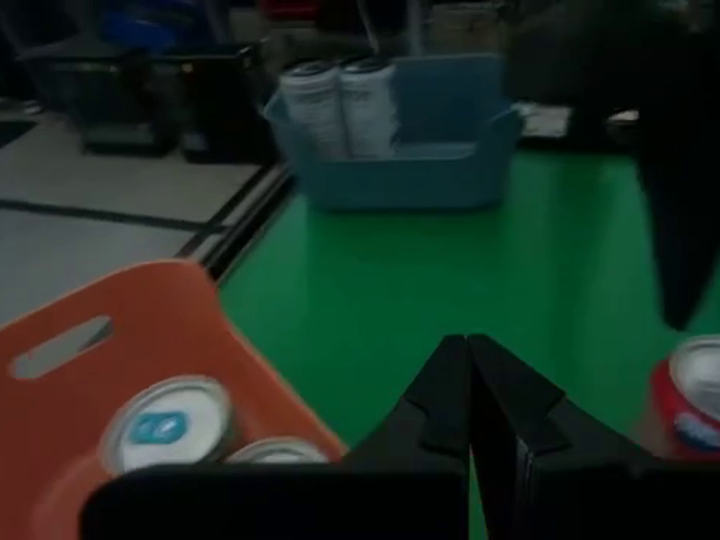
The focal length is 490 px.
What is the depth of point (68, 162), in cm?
264.8
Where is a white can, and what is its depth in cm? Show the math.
Pixel: (368, 74)
Edge pixels: (366, 57), (371, 158)
Size in the image = √((371 − 366)² + (158 − 57)²) = 101 px
True size ≈ 10.0 cm
Depth = focal length × true size / size in the image = 490 × 10.0 / 101 = 48.5 cm
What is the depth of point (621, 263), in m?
0.471
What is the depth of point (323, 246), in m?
0.524
